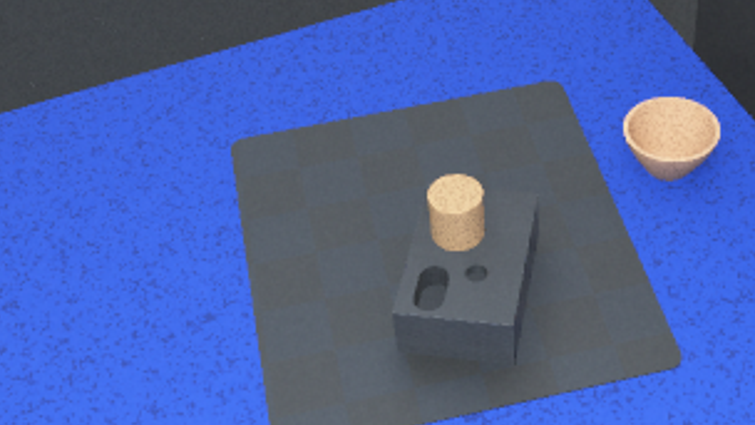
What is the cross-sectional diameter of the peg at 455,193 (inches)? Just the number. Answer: 1.9
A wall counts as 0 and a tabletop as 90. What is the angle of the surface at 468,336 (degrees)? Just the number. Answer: 0
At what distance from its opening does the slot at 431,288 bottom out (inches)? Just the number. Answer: 1.0
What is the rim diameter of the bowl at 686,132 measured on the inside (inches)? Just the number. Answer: 3.3
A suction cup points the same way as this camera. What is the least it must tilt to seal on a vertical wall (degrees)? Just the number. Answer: 46
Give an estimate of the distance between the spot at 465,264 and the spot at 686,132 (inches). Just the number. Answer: 11.5
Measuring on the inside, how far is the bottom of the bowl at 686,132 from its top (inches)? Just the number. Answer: 1.7
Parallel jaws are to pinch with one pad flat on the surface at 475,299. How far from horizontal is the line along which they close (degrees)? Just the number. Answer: 90
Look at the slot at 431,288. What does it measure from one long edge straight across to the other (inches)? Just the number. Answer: 1.0
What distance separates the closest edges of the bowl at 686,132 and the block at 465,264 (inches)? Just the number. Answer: 4.4
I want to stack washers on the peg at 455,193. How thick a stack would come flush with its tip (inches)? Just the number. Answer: 1.9
